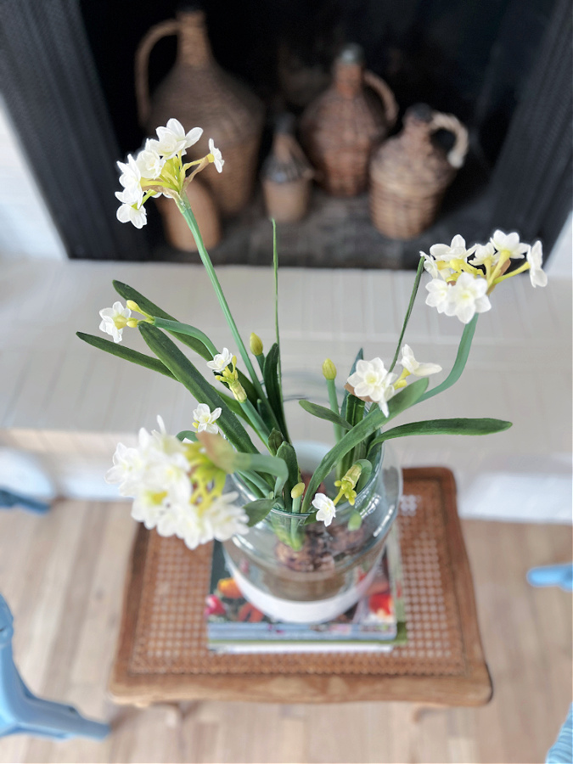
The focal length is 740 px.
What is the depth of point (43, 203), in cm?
135.1
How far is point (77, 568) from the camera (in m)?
1.418
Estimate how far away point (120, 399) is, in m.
1.230
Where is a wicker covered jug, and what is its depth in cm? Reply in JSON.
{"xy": [205, 106], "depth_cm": 139.5}
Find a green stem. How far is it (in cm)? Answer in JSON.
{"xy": [217, 289], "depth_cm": 70.3}
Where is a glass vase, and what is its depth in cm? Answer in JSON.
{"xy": [317, 549], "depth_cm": 81.3}
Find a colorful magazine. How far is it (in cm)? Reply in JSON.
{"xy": [307, 637], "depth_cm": 95.5}
